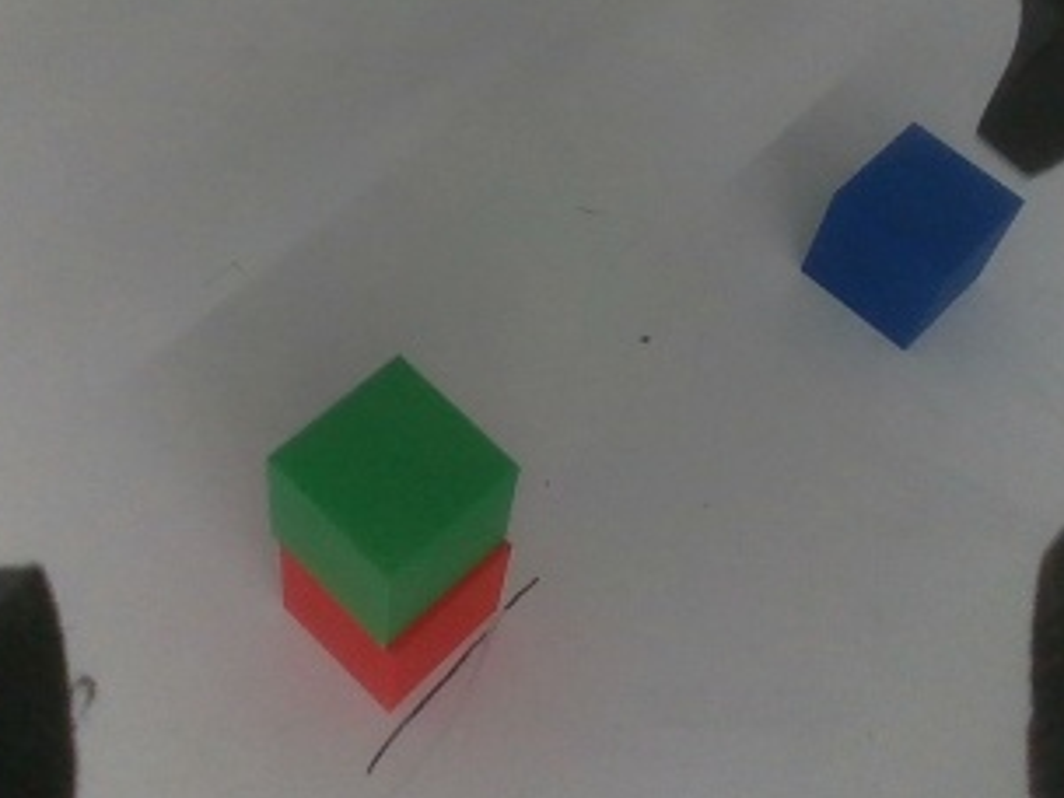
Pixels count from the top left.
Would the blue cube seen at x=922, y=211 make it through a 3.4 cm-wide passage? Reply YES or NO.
NO
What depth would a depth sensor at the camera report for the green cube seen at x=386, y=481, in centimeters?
42.6
